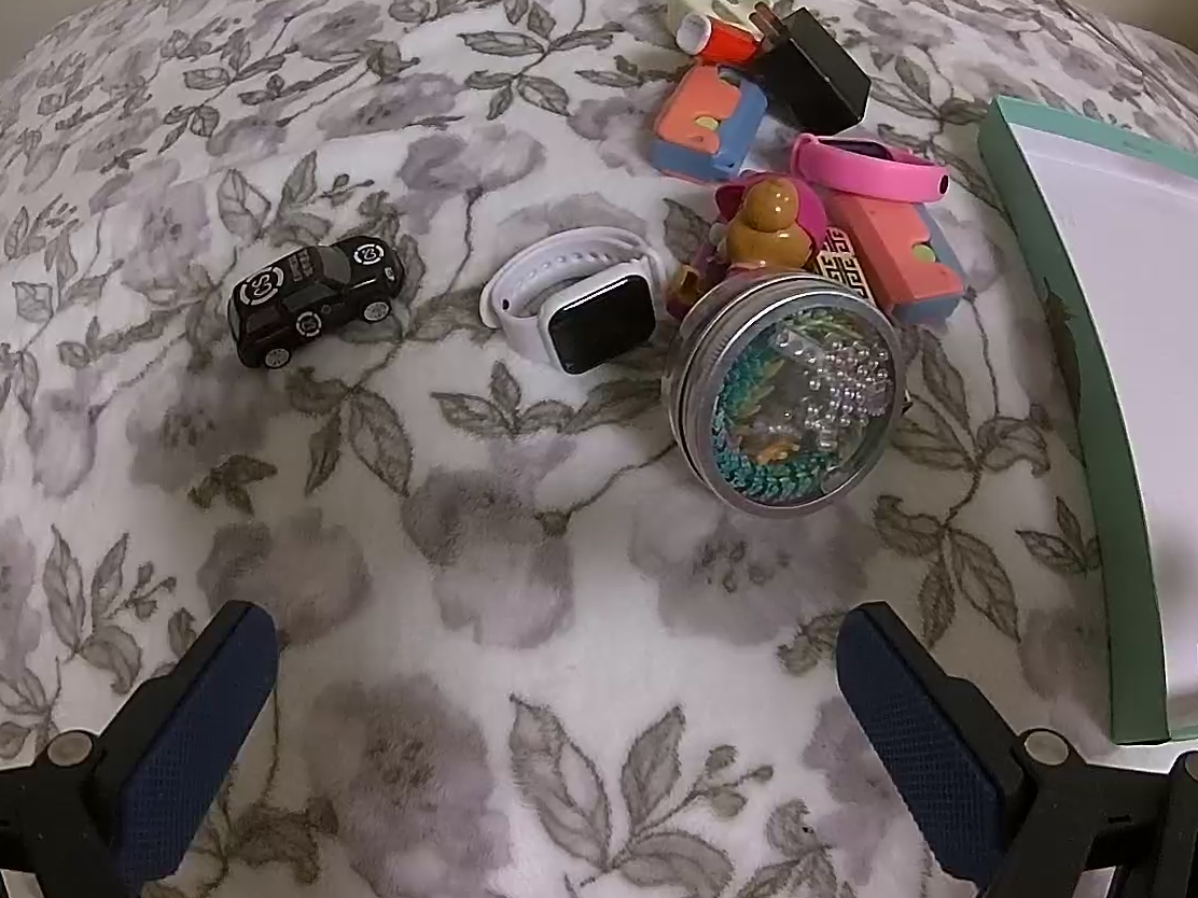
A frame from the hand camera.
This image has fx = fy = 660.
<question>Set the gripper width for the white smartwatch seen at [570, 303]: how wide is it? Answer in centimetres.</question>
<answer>6.0 centimetres</answer>
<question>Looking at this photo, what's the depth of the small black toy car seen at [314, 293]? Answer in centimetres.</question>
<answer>22.9 centimetres</answer>
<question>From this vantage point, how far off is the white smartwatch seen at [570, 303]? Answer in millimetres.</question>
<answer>205 millimetres</answer>
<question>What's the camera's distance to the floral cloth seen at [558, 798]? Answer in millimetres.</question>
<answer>167 millimetres</answer>
